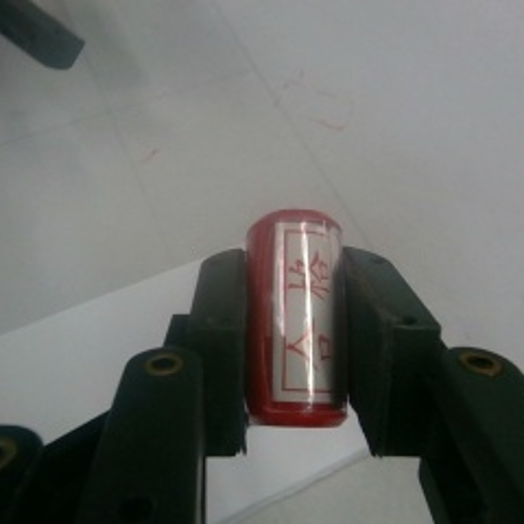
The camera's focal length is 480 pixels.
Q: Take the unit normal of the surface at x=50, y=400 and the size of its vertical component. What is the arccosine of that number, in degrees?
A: 0 deg
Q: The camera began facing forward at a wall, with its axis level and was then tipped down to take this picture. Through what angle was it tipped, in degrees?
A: 63 deg
